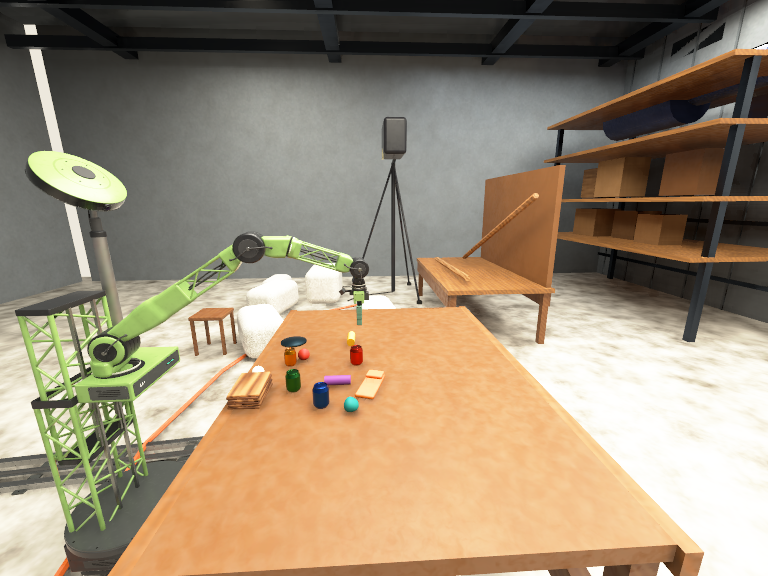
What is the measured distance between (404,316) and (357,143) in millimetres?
5642

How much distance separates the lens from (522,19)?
5.044m

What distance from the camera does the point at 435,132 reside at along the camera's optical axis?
22.836ft

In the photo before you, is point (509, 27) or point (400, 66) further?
point (400, 66)

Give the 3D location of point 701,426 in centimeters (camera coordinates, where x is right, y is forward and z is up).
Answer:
(232.7, 247.4, -101.5)

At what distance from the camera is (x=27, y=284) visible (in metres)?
6.103

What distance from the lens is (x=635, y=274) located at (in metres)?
6.759

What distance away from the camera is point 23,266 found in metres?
6.037

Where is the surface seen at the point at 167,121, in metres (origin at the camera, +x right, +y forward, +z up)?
(-4.255, 6.635, 3.272)

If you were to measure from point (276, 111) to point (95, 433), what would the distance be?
6.694 metres

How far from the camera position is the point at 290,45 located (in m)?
5.964

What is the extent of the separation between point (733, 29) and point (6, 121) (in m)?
11.619

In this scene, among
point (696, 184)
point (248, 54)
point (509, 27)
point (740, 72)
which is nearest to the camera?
point (740, 72)

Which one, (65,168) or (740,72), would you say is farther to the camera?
(740,72)

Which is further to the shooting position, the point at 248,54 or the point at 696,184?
the point at 248,54

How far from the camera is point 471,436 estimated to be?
1.117 metres

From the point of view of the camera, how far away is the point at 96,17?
19.376 ft

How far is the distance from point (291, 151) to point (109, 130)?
11.529ft

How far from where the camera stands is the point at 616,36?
6696 millimetres

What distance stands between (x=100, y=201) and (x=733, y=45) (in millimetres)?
7826

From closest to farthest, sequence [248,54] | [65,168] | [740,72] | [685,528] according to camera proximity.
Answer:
[65,168] < [685,528] < [740,72] < [248,54]

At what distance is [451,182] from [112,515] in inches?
279.63

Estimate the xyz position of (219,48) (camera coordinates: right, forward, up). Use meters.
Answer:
(-2.882, 5.915, 4.196)
